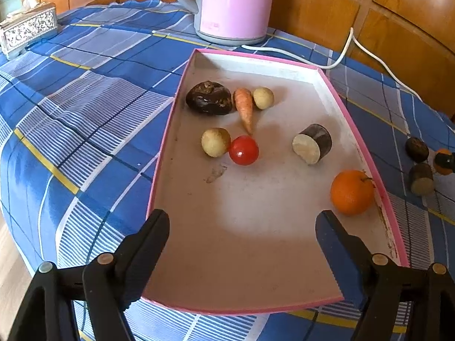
For which would a laser rangefinder at the camera measure a shorter light flight time: the pink kettle or the red tomato near 244,150? Answer: The red tomato
Suppose the pink kettle and the orange near 353,188 swapped positions. From the camera's view, which side of the pink kettle would the orange near 353,188 sit on, left or right? Answer: Left
Does the orange near 353,188 fail to be nearer the camera than the pink kettle? Answer: No
In the camera image, is it false that the orange near 353,188 isn't on the carrot's right? Answer: Yes
If a gradient fades the image to black at its top edge, which of the pink kettle or the orange near 353,188 would be dimmed more? Answer: The pink kettle
If the items were numbered upward starting from the bottom of the picture, which of the red tomato near 244,150 or the pink kettle gets the smaller number? Answer: The red tomato
